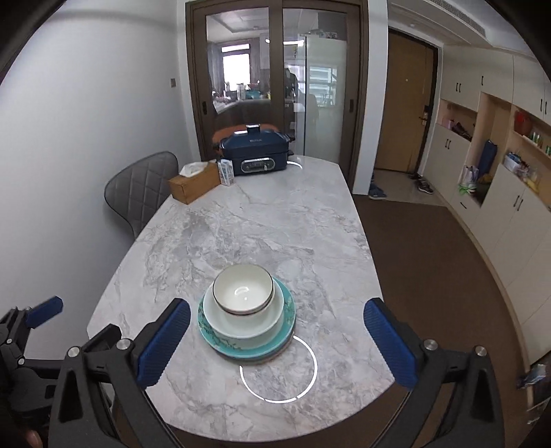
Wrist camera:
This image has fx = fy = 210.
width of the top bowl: 4 inches
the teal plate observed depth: 14 inches
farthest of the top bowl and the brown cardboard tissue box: the brown cardboard tissue box
